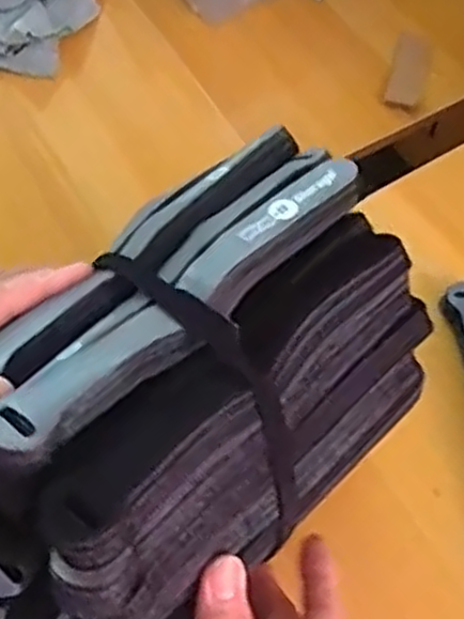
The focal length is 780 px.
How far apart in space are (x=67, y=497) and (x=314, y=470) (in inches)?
4.69

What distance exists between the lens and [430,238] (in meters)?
0.53

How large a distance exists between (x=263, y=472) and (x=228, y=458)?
25 millimetres

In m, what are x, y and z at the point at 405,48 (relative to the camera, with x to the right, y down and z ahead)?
(0.146, -0.219, 0.649)

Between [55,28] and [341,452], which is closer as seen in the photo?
[341,452]

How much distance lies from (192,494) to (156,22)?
587 mm

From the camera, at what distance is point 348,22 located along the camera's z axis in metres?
0.78

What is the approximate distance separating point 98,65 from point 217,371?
1.804 feet

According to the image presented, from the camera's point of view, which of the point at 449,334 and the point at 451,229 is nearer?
the point at 449,334

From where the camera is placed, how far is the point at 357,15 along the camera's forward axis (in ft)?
2.56

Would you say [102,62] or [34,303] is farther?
[102,62]

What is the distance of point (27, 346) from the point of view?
0.32 metres

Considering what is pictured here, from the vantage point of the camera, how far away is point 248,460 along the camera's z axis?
312 mm

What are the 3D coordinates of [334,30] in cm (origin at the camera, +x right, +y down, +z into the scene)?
(10.4, -28.5, 78.7)

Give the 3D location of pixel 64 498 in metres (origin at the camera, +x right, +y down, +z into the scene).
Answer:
(-0.057, 0.064, 0.269)

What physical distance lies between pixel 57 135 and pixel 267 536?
0.57 meters

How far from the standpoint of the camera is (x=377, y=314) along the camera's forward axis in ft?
1.15

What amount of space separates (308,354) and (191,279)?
58 mm

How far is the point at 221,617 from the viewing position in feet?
1.02

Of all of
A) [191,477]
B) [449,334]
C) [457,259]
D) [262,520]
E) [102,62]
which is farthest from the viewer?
[102,62]

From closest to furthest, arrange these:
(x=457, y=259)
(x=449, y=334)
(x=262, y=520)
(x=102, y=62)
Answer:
(x=262, y=520) → (x=449, y=334) → (x=457, y=259) → (x=102, y=62)

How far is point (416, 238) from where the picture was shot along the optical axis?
524mm

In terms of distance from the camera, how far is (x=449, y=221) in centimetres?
54.2
